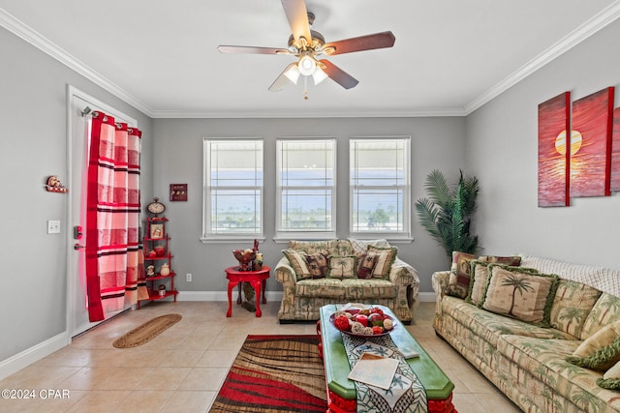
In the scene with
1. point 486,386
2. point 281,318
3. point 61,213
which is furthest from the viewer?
point 281,318

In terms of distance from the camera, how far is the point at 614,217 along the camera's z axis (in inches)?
91.2

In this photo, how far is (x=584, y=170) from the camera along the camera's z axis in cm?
254

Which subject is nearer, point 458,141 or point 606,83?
point 606,83

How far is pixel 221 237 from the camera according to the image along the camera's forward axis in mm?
4570

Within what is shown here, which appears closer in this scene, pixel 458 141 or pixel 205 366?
pixel 205 366

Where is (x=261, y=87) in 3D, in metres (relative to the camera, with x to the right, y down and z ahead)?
(-0.57, -1.38, 3.72)

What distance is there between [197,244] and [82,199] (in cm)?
161

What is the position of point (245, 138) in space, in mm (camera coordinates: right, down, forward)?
(-927, -976, 4617)

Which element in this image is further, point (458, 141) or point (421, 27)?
point (458, 141)

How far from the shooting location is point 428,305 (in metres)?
4.32

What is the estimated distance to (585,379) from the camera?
5.26ft

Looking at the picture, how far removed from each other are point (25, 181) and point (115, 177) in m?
1.04

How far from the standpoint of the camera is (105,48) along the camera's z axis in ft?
9.37

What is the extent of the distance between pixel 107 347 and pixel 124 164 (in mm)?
1952

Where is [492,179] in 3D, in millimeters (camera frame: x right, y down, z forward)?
(2199, -327, 3863)

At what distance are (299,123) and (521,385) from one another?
3.79m

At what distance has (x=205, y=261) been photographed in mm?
4578

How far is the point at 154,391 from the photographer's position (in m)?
2.26

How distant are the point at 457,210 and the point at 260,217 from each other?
8.67 ft

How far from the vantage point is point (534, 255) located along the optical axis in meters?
3.15

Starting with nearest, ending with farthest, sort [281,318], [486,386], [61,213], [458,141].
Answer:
[486,386]
[61,213]
[281,318]
[458,141]

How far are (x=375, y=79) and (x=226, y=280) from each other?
10.7 feet
